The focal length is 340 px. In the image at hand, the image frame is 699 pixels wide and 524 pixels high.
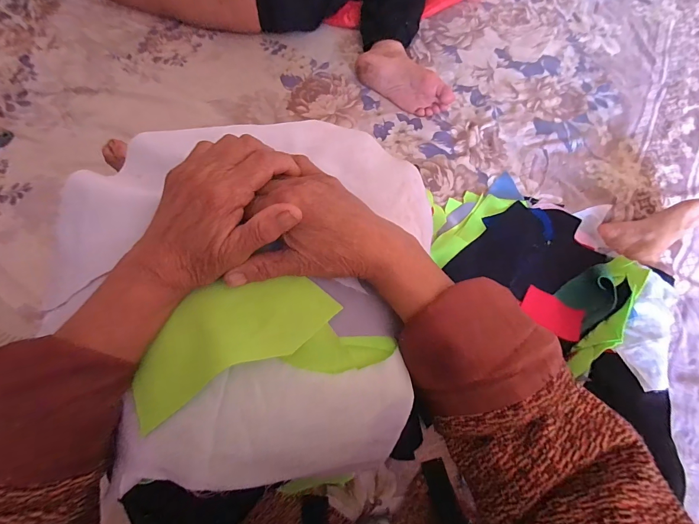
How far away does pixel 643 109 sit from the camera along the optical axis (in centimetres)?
74.8

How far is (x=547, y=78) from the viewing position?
788 mm

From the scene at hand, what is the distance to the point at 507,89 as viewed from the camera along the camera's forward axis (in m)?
0.779

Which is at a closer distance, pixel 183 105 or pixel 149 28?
pixel 183 105

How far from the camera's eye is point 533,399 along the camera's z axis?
0.233m

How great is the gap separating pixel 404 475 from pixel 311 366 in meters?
0.354

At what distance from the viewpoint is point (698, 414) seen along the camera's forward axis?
1.718 feet

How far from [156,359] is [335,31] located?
88.2 centimetres

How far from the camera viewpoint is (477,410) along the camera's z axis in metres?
0.242

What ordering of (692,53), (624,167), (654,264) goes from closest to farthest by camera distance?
(654,264), (624,167), (692,53)

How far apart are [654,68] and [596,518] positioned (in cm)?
103.0

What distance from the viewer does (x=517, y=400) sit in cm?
23.3

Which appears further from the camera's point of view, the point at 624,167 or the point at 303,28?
the point at 303,28

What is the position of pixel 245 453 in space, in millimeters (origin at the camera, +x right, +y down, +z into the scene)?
(-73, 134, 236)

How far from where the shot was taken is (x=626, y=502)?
201 millimetres

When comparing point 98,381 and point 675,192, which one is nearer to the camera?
point 98,381

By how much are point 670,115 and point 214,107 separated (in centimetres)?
100.9

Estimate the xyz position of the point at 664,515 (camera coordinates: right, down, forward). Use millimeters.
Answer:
(195, 157, 208)

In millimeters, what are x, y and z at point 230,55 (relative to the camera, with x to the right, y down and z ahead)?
(-288, -500, 814)

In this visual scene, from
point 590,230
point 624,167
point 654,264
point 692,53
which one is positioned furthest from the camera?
point 692,53

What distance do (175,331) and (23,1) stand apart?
1.218 metres

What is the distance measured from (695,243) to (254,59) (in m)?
1.018

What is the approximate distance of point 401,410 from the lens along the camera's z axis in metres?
0.259
